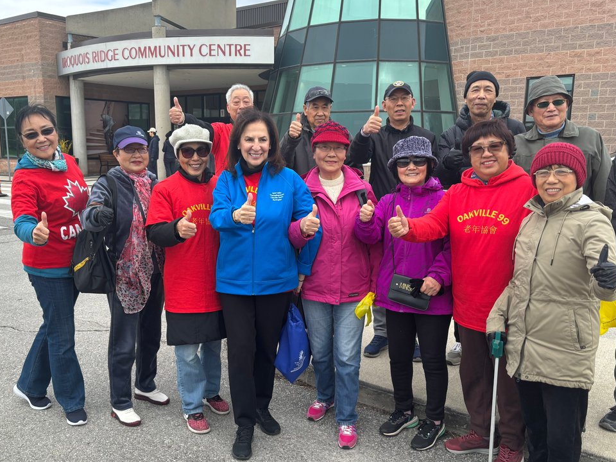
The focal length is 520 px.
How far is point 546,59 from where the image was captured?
15.7 meters

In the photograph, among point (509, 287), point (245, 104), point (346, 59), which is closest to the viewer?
point (509, 287)

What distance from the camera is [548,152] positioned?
8.35 ft

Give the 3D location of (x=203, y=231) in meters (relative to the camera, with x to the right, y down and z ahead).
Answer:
(-0.67, 0.01, 3.30)

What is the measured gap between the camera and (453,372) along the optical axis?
4222mm

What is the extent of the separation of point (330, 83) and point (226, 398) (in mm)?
13289

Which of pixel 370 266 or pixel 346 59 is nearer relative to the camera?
pixel 370 266

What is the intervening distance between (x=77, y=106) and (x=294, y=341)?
2340 cm

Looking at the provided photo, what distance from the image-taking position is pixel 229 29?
21.1 meters

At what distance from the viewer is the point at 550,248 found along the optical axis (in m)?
2.51

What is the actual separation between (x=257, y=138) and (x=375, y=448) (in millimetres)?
2046

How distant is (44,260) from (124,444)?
1276mm

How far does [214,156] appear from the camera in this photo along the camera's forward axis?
4352 millimetres

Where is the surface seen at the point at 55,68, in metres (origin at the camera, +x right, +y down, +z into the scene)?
(-11.74, -7.56, 23.87)

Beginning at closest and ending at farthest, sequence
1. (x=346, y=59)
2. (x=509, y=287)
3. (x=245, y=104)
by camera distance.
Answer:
(x=509, y=287), (x=245, y=104), (x=346, y=59)

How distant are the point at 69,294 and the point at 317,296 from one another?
65.4 inches

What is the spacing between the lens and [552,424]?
8.29 feet

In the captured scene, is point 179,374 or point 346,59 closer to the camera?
point 179,374

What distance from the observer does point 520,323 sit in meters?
2.60

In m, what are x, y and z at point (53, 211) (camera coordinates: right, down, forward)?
(-1.63, -0.13, 3.27)

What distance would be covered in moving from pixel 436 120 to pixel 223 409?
13699mm

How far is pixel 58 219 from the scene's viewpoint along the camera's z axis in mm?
3296

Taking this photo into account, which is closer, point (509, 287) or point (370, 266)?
point (509, 287)
